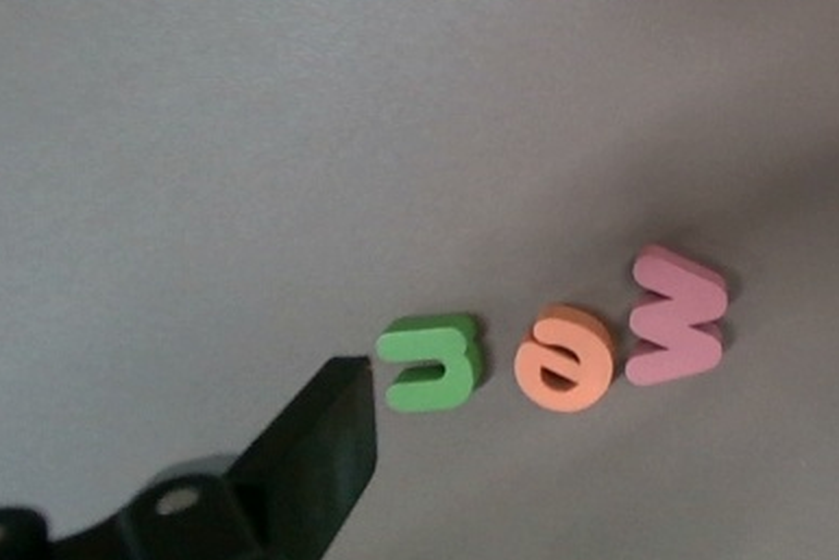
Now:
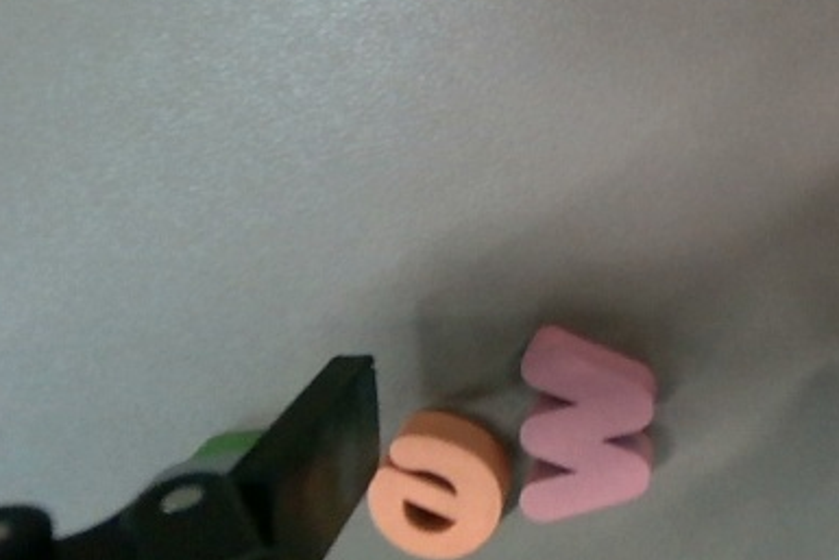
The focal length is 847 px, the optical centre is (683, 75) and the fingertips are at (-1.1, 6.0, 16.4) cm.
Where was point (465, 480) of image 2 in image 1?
[586, 352]
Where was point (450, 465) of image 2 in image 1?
[575, 341]
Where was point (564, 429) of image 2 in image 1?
[660, 317]
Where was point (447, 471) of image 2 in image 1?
[573, 345]
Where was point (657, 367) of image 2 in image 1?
[729, 274]
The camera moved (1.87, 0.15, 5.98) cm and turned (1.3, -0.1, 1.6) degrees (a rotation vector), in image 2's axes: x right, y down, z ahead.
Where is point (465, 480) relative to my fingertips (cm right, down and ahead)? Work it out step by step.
Same point in image 1: (586, 352)
Lens distortion: small
Corrected for the turn = (586, 352) rotated by (-1.3, 0.1, -1.6) degrees = (595, 376)
Parallax in x = 595 - 465 = 130 px
Pixels from centre = 595 - 683 = -88 px
Depth = (focal length * move right - pixels from centre * move ahead) / parallax = (847 * 1.87 - (-88) * 5.98) / 130 = (1583.89 - (-526.24)) / 130 = 2110.13 / 130 = 16.2 cm
Right of the camera = (x - centre x) * depth / focal length = (465 - 683) * 16.2 / 847 = -4.2 cm
Down from the camera = (y - centre y) * depth / focal length = (480 - 75) * 16.2 / 847 = 7.7 cm
From the fingertips = (right, down, depth) - fingertips = (-4.2, 7.7, 16.2) - (-1.1, 6.0, 16.4) = (-3.1, 1.7, -0.2) cm
Is that point where the fingertips would close? maybe
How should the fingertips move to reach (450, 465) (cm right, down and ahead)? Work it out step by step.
Same point in image 1: (575, 341)
Lens distortion: small
Corrected for the turn = (575, 341) rotated by (-1.3, 0.1, -1.6) degrees = (583, 365)
Parallax in x = 583 - 450 = 133 px
Pixels from centre = 583 - 683 = -100 px
Depth = (focal length * move right - pixels from centre * move ahead) / parallax = (847 * 1.87 - (-100) * 5.98) / 133 = (1583.89 - (-598)) / 133 = 2181.89 / 133 = 16.4 cm
Right of the camera = (x - centre x) * depth / focal length = (450 - 683) * 16.4 / 847 = -4.5 cm
Down from the camera = (y - centre y) * depth / focal length = (465 - 75) * 16.4 / 847 = 7.6 cm
From the fingertips = (right, down, depth) - fingertips = (-4.5, 7.6, 16.4) - (-1.1, 6.0, 16.4) = (-3.4, 1.6, 0.0) cm
Is that point where the fingertips would close? maybe
